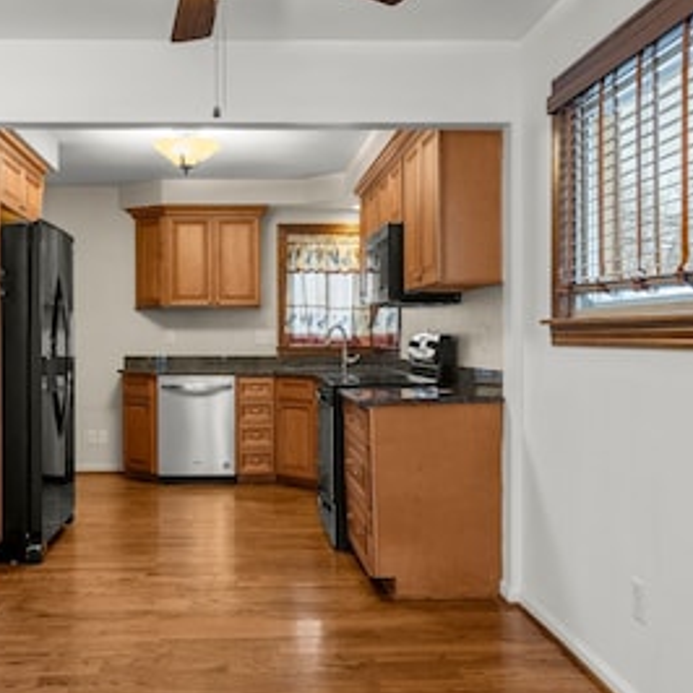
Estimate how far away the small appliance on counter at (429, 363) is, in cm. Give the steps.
Edge pixels: (439, 333), (439, 386)
True span ~ 28.7 cm
Span in the image = 386 - 333 = 53 px
Focal length ~ 890 px
Depth = focal length * true span / span in the image = 890 * 28.7 / 53 = 481.9 cm
